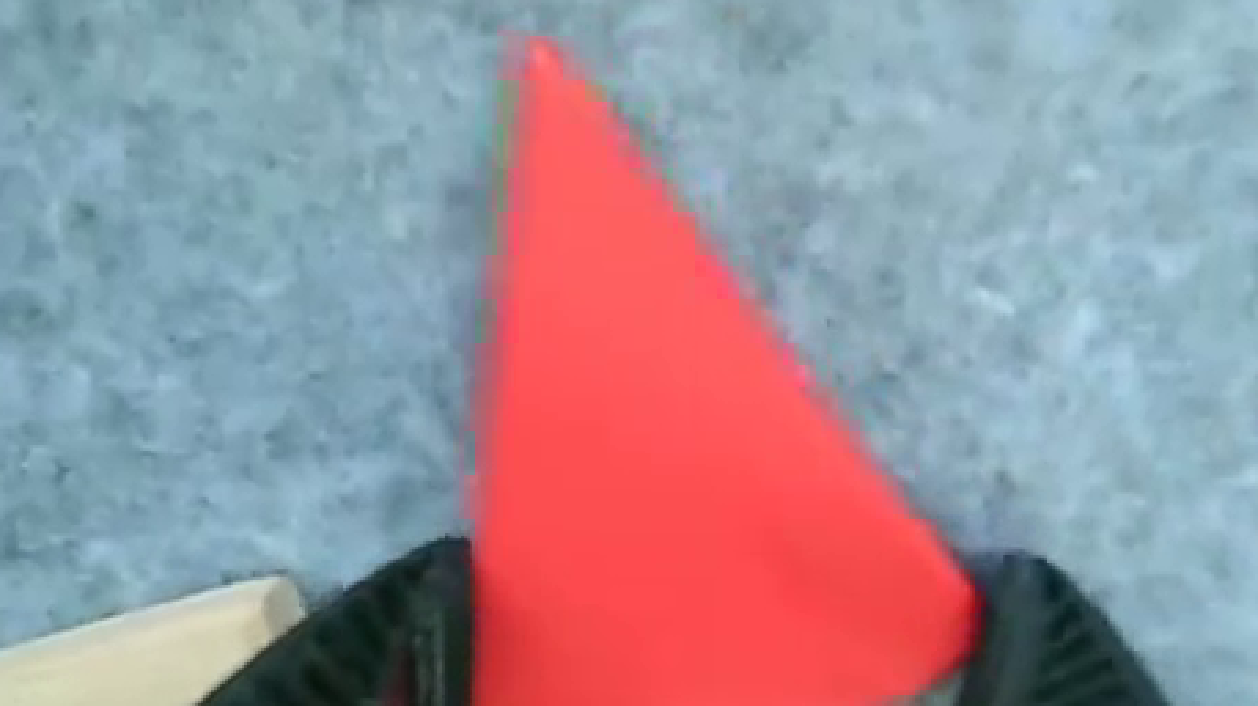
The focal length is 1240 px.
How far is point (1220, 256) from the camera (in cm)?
10.9
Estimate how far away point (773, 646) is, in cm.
11.2
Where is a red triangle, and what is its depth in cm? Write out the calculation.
Location: (712, 591)
Endpoints: (480, 513), (945, 554)
Span in the image = √((945 - 480)² + (554 - 513)²) = 467 px
Physical span ≈ 4.2 cm
Depth = focal length · physical span / span in the image = 1240 · 4.2 / 467 = 11.2 cm
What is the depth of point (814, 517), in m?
0.109
